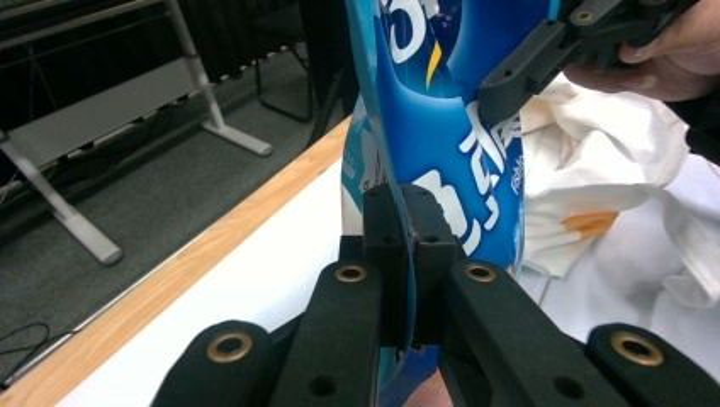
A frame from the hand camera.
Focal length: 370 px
Operator: Estimate how far from the lens the spot at pixel 690,34 is. I need it in m. Answer in a sentence.
Robot: The z-distance from the camera to the spot at pixel 690,34 is 0.16 metres.
Operator: Any idea how far the spot at pixel 275,68 is from the spot at pixel 21,136? I need it in m. Reply in plain English.
Robot: Straight-line distance, the spot at pixel 275,68 to the spot at pixel 21,136: 1.44 metres.
Operator: Please tell me the depth of the spot at pixel 92,156 as seen from the camera. I need it in m. Answer in a sentence.
Robot: The camera is separated from the spot at pixel 92,156 by 1.78 metres.
Operator: i need the depth for the spot at pixel 182,306
I need it in m. Answer in a sentence.
Robot: The spot at pixel 182,306 lies at roughly 0.40 metres from the camera.
Operator: Would you say the spot at pixel 21,136 sits under 0.6 metres away from the camera?
Robot: no
